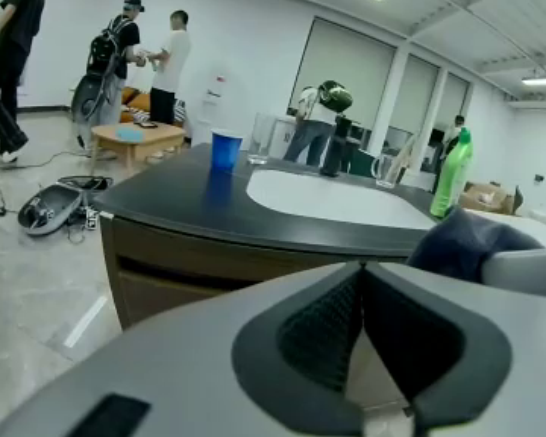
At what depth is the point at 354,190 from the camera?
0.583 m

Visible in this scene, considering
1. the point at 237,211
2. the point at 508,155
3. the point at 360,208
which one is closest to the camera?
the point at 237,211

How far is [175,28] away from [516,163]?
6247 millimetres

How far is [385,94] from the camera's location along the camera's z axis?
3.145 m

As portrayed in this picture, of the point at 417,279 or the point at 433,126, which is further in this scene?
the point at 433,126

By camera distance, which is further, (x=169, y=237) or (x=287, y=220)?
(x=287, y=220)

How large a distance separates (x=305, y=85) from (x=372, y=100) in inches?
47.58

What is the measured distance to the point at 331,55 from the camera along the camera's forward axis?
301.4 centimetres

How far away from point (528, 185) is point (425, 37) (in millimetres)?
3614

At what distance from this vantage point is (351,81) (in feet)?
10.415

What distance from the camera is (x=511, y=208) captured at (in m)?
1.826

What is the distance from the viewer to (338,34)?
2.844m

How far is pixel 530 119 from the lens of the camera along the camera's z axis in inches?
92.11

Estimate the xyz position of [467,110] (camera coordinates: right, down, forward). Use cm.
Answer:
(359.8, -192.1, 291.1)

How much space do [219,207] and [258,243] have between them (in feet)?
0.302

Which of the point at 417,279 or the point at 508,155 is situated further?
the point at 508,155

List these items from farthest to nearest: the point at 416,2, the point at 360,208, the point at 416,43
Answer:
1. the point at 416,43
2. the point at 416,2
3. the point at 360,208

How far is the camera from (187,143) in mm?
3510

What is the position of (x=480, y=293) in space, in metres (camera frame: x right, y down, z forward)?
(0.069, 0.033, 0.062)

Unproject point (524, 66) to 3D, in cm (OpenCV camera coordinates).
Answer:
(368.3, -214.8, 153.2)

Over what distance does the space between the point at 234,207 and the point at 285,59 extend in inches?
141.92

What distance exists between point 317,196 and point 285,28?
3.679 meters

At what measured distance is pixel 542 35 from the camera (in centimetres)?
89.1
